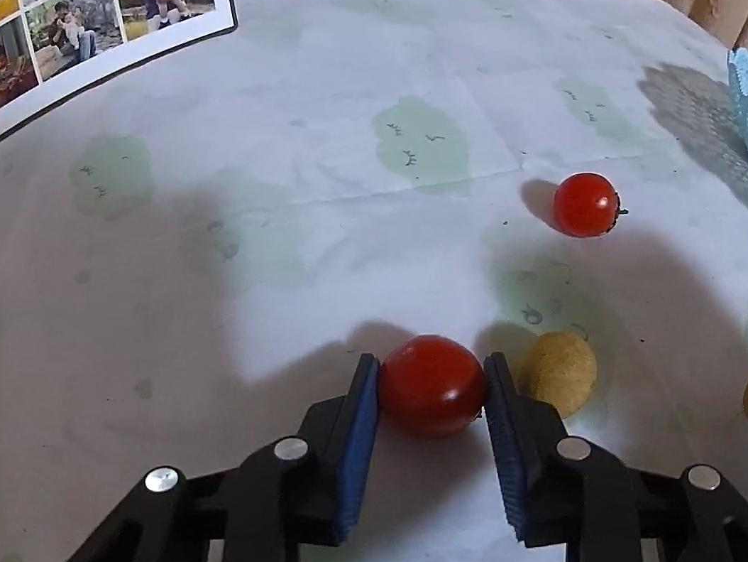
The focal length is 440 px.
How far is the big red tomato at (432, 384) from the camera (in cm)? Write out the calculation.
Real size ≈ 2.8 cm
Edges: (432, 335), (432, 438)
Size in pixels = 438 - 335 = 103 px
Distance = focal length × real size / size in pixels = 440 × 2.8 / 103 = 12.0 cm
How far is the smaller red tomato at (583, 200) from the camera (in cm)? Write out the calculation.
Real size ≈ 2.7 cm
Edges: (572, 175), (598, 235)
Size in pixels = √((598 - 572)² + (235 - 175)²) = 65 px
Distance = focal length × real size / size in pixels = 440 × 2.7 / 65 = 18.3 cm
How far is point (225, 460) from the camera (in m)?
0.106
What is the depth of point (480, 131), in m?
0.216
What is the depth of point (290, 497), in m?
0.069
